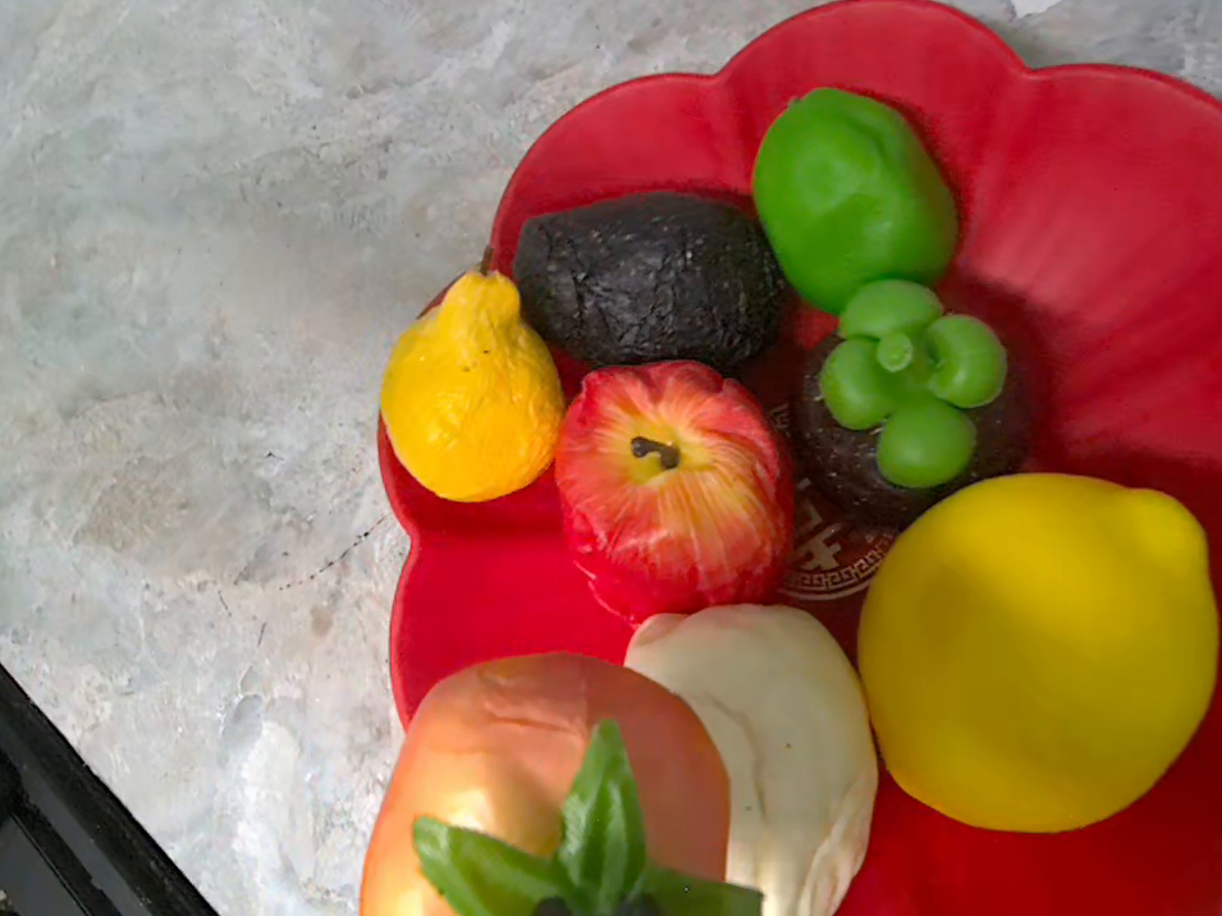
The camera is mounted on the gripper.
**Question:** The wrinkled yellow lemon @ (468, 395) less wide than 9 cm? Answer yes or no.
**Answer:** Yes.

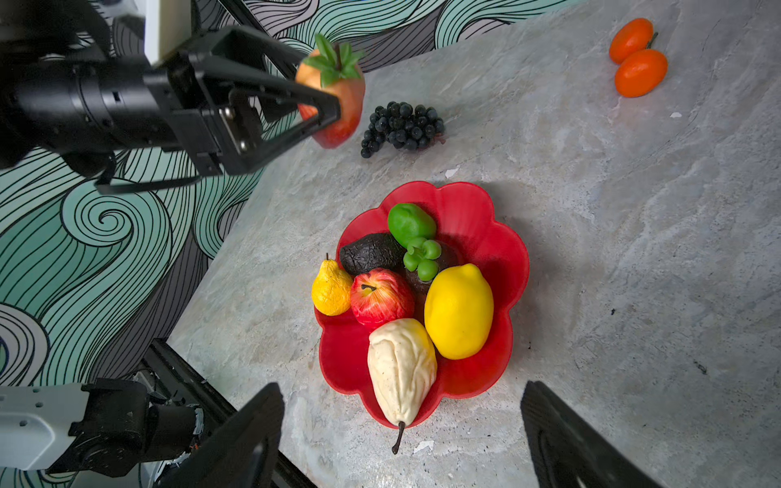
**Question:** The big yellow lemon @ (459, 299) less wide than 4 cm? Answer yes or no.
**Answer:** No.

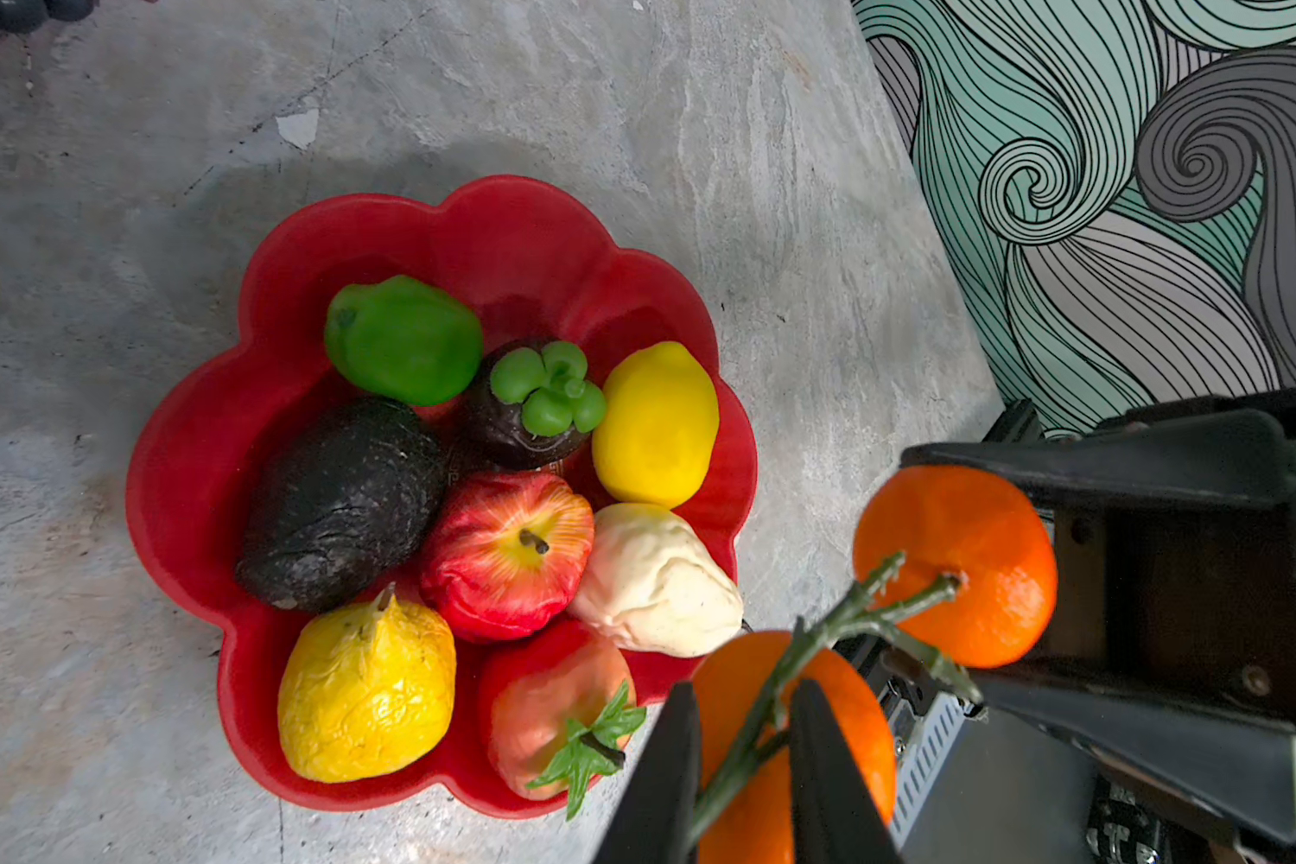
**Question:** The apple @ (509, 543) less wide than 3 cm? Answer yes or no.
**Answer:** No.

